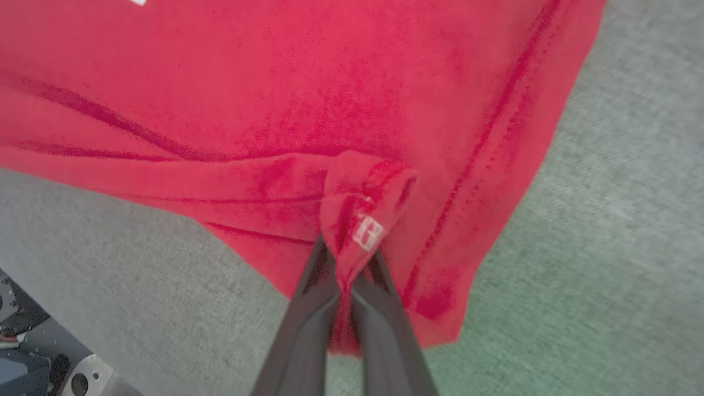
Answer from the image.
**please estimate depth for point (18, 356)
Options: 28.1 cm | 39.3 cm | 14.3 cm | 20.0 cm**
39.3 cm

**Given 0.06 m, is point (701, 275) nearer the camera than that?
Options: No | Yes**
No

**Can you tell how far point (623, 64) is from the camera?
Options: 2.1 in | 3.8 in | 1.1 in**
3.8 in

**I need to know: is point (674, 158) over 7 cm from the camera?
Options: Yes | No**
Yes

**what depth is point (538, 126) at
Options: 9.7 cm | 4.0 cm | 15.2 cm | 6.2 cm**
9.7 cm

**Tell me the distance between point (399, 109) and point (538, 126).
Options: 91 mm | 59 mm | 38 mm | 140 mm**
38 mm

